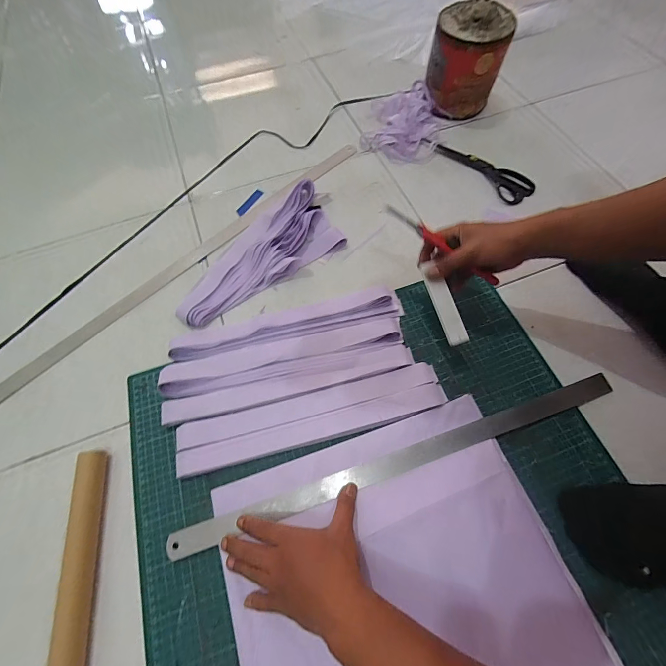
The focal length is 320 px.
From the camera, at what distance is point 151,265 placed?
0.574 meters

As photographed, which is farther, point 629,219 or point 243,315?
point 243,315

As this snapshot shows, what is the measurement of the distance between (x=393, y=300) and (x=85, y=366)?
48.9cm

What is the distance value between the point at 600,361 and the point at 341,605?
484mm

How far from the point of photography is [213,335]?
1.656ft

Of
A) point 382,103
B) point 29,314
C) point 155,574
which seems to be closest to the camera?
point 155,574

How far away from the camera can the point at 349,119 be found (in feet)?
2.392

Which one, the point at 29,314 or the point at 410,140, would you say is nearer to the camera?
the point at 29,314

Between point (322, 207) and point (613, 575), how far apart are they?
0.674 metres

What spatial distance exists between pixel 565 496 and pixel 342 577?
1.021 ft

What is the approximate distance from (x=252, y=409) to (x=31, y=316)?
0.434 meters

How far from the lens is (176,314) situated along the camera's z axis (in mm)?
530

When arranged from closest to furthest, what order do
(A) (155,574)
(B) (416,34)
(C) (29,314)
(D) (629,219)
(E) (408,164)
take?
(D) (629,219) < (A) (155,574) < (C) (29,314) < (E) (408,164) < (B) (416,34)

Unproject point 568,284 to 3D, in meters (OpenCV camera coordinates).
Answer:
(0.393, -0.082, 0.536)

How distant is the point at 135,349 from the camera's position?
0.504 meters

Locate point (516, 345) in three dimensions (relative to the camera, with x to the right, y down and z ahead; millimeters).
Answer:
(282, 19, 494)

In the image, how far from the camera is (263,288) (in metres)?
0.549

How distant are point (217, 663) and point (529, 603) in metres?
0.345

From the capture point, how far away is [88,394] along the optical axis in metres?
0.477

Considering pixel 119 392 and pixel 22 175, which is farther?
pixel 22 175

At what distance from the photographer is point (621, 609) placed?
14.01 inches

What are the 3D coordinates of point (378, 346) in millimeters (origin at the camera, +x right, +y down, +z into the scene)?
(69, 20, 485)

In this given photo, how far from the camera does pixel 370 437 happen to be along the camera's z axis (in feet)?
1.427
